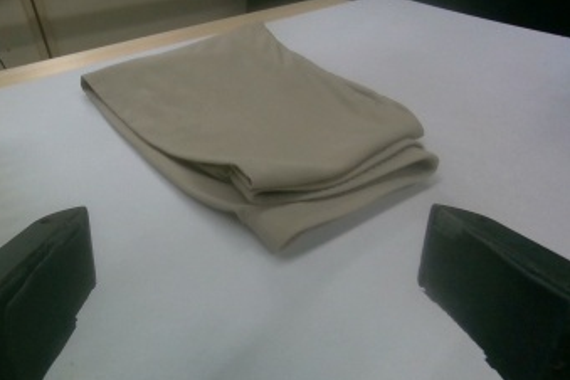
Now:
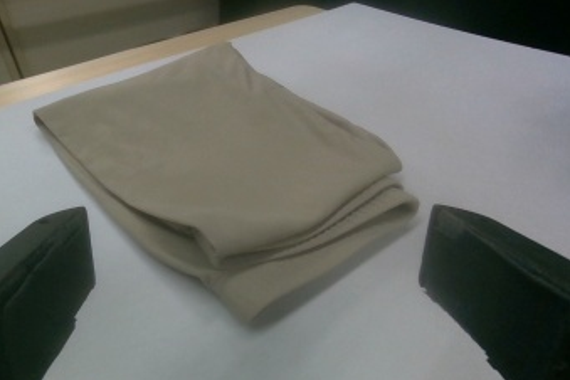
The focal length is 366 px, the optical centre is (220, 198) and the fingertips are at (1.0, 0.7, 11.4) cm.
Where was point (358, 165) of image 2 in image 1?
[382, 126]
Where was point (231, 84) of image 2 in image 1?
[263, 58]
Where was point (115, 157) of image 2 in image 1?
[156, 116]
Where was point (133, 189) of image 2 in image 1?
[173, 142]
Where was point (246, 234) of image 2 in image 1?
[279, 174]
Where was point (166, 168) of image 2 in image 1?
[203, 126]
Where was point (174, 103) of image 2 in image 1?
[209, 72]
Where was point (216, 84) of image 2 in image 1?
[249, 58]
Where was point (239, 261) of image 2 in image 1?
[271, 198]
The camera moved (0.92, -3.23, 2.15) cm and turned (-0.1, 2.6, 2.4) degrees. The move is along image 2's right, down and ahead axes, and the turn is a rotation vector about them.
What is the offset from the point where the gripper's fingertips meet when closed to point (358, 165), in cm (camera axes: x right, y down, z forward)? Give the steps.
Match in image 1: (382, 126)
Lens distortion: small
Without the rotation = (382, 126) rotated by (0.1, -2.6, -2.4) degrees = (359, 120)
Disparity in y = 120 - 165 = -45 px
Pixels from centre = 120 - 198 = -78 px
Depth = (focal length * move down - pixels from centre * move ahead) / disparity = (366 * (-3.23) - (-78) * 2.15) / (-45) = (-1182.18 - (-167.7)) / (-45) = -1014.48 / (-45) = 22.5 cm
Right of the camera = (x - centre x) * depth / focal length = (358 - 220) * 22.5 / 366 = 8.5 cm
Down from the camera = (y - centre y) * depth / focal length = (165 - 198) * 22.5 / 366 = -2.0 cm
From the fingertips = (right, down, depth) - fingertips = (8.5, -2.0, 22.5) - (1.0, 0.7, 11.4) = (7.5, -2.7, 11.1) cm
Between the fingers? no
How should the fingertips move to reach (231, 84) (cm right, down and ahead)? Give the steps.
Match in image 1: (263, 58)
Lens distortion: small
Without the rotation = (263, 58) rotated by (0.1, -2.6, -2.4) degrees = (240, 56)
Disparity in y = 56 - 84 = -28 px
Pixels from centre = 56 - 198 = -142 px
Depth = (focal length * move down - pixels from centre * move ahead) / disparity = (366 * (-3.23) - (-142) * 2.15) / (-28) = (-1182.18 - (-305.3)) / (-28) = -876.88 / (-28) = 31.3 cm
Right of the camera = (x - centre x) * depth / focal length = (231 - 220) * 31.3 / 366 = 0.9 cm
Down from the camera = (y - centre y) * depth / focal length = (84 - 198) * 31.3 / 366 = -9.7 cm
From the fingertips = (right, down, depth) - fingertips = (0.9, -9.7, 31.3) - (1.0, 0.7, 11.4) = (-0.1, -10.4, 19.9) cm
Between the fingers? no
